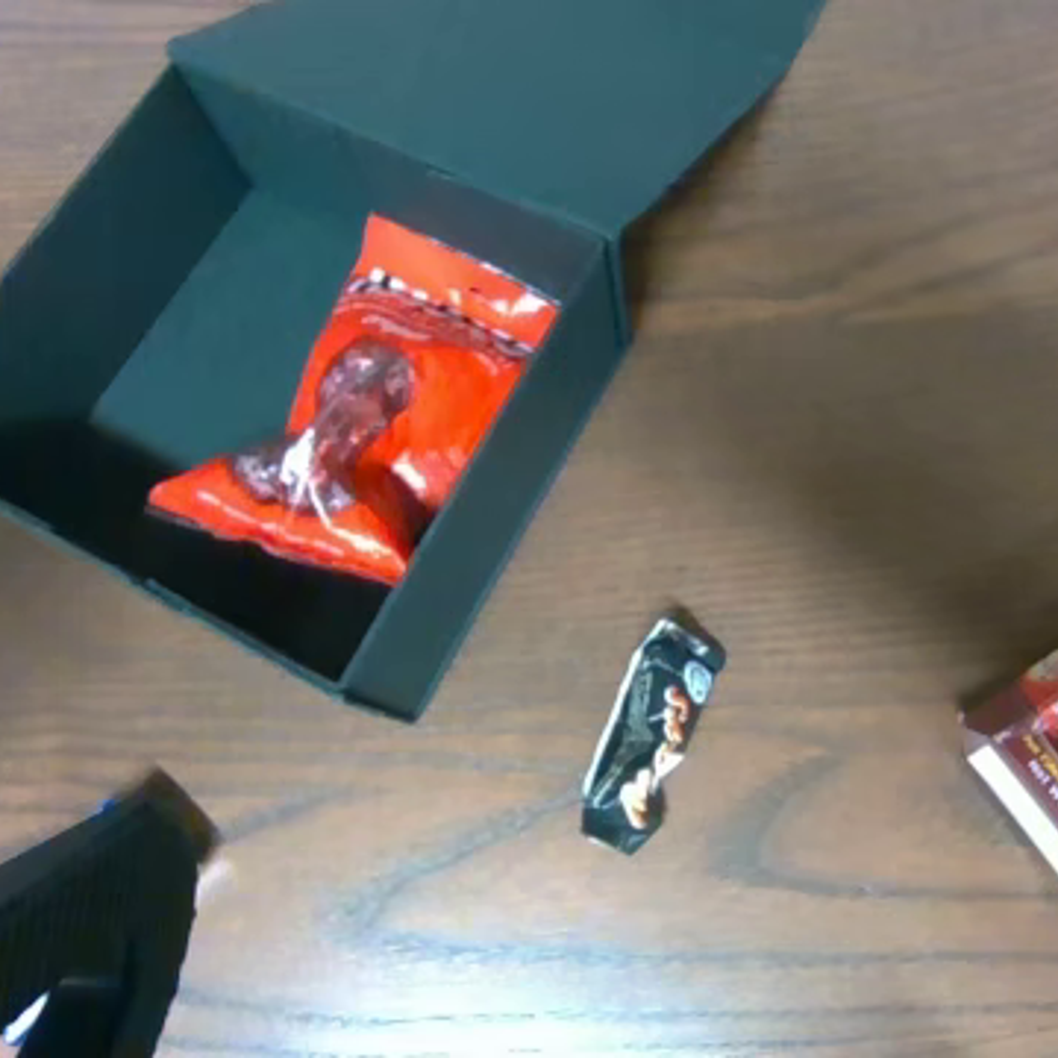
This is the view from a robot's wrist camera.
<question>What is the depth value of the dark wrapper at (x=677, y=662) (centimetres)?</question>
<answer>Roughly 34.9 cm</answer>
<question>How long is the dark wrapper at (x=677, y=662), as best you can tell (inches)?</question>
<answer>Roughly 3.3 in</answer>
